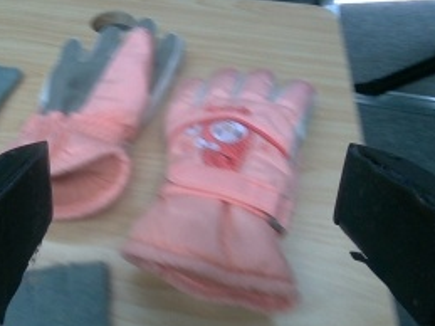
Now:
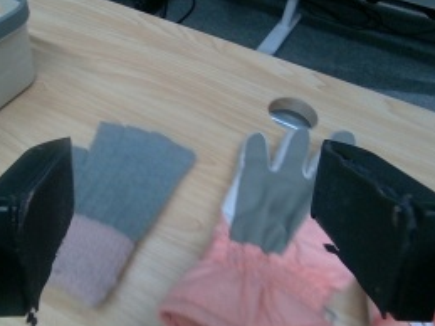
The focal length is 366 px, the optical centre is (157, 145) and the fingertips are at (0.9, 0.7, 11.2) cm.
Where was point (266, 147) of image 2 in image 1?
[80, 48]
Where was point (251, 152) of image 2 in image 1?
[67, 54]
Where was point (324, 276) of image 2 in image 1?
[113, 116]
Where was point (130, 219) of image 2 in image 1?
out of view
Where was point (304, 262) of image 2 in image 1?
[98, 112]
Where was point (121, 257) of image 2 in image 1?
out of view
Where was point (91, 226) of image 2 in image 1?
out of view
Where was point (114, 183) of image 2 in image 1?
out of view
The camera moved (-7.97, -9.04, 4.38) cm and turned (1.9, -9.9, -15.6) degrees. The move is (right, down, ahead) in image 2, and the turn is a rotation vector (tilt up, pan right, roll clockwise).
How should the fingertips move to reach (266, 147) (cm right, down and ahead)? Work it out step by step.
Same point in image 1: (80, 48)
Lens distortion: small
Without the rotation = (80, 48) rotated by (-1.9, 9.9, 15.6) degrees = (170, 54)
Shift in x = 170 − 266 = -96 px
Pixels from centre = 170 − 157 = 13 px
Depth = (focal length × move right − pixels from centre × move ahead) / shift = (366 × (-7.97) − 13 × 4.38) / (-96) = (-2917.02 − 56.94) / (-96) = -2973.96 / (-96) = 31.0 cm
Right of the camera = (x − centre x) × depth / focal length = (266 − 157) × 31.0 / 366 = 9.2 cm
Down from the camera = (y − centre y) × depth / focal length = (147 − 145) × 31.0 / 366 = 0.2 cm
From the fingertips = (right, down, depth) − fingertips = (9.2, 0.2, 31.0) − (0.9, 0.7, 11.2) = (8.3, -0.5, 19.8) cm
Between the fingers? no
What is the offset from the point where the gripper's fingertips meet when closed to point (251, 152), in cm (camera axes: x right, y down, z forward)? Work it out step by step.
Same point in image 1: (67, 54)
Lens distortion: small
Without the rotation = (67, 54) rotated by (-1.9, 9.9, 15.6) degrees = (157, 57)
Shift in y = 57 − 152 = -95 px
Pixels from centre = 57 − 145 = -88 px
Depth = (focal length × move down − pixels from centre × move ahead) / shift = (366 × (-9.04) − (-88) × 4.38) / (-95) = (-3308.64 − (-385.44)) / (-95) = -2923.2 / (-95) = 30.8 cm
Right of the camera = (x − centre x) × depth / focal length = (251 − 157) × 30.8 / 366 = 7.9 cm
Down from the camera = (y − centre y) × depth / focal length = (152 − 145) × 30.8 / 366 = 0.6 cm
From the fingertips = (right, down, depth) − fingertips = (7.9, 0.6, 30.8) − (0.9, 0.7, 11.2) = (7.0, -0.1, 19.6) cm
Between the fingers? no
